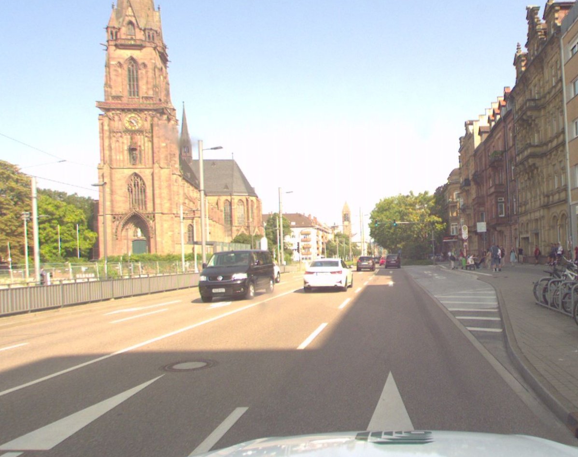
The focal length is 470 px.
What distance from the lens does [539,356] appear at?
218 inches

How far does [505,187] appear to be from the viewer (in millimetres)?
48109

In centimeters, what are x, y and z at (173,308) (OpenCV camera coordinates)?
(-362, 267, 1669)

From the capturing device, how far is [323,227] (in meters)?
58.8

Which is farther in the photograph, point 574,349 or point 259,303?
point 259,303

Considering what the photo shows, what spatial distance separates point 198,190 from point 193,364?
939 inches

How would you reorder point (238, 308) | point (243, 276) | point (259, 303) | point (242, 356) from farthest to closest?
point (243, 276) → point (259, 303) → point (238, 308) → point (242, 356)

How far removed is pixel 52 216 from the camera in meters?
84.7

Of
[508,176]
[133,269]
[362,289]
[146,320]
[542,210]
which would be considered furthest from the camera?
[133,269]

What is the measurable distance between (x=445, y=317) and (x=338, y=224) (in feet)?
158

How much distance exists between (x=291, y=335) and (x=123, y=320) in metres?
6.51

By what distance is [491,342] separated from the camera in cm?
729

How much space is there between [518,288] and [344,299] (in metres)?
5.91

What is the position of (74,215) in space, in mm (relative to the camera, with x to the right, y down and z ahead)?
(-33849, -1804, 86765)

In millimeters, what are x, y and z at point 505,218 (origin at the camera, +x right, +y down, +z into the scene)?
(23910, -1221, 47877)

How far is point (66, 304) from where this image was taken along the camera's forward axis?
1803 cm

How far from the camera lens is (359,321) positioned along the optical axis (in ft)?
34.3

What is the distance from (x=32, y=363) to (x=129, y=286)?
552 inches

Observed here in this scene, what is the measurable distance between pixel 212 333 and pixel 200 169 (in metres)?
21.7

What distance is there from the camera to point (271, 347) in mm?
8031

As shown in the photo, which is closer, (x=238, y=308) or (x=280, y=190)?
(x=238, y=308)

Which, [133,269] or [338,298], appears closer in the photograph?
[338,298]

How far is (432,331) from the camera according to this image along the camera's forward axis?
8547 mm
